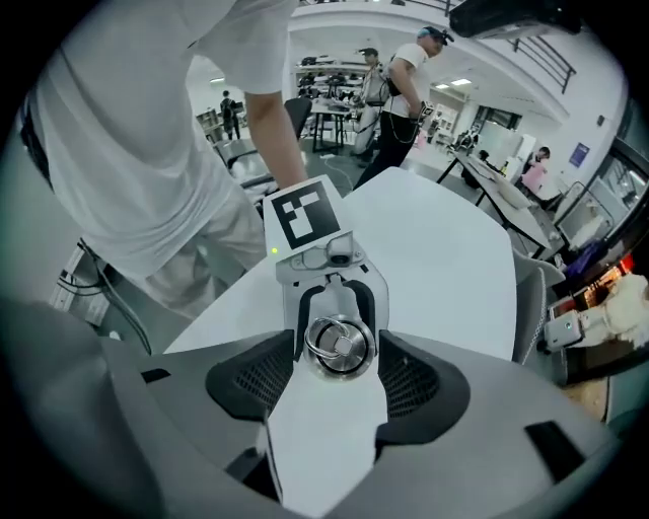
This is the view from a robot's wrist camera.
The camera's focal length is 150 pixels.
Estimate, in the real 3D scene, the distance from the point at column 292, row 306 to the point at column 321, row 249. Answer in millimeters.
around 69 mm
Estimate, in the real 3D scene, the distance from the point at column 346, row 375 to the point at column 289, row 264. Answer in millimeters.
around 120 mm
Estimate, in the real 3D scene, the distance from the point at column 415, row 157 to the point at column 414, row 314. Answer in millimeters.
around 3288 mm
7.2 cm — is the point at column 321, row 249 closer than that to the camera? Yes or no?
no
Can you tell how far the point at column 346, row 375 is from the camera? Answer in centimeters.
around 10.7 cm
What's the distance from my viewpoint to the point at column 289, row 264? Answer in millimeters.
around 162 mm
